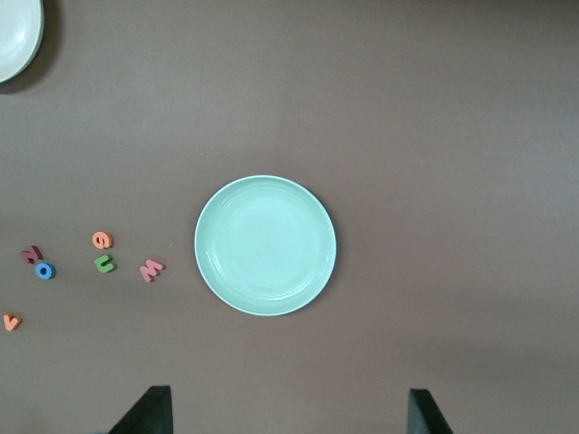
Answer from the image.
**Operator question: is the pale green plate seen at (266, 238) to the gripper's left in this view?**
yes

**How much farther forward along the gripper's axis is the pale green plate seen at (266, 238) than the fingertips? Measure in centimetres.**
42.0cm

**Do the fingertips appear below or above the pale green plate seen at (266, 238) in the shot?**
below

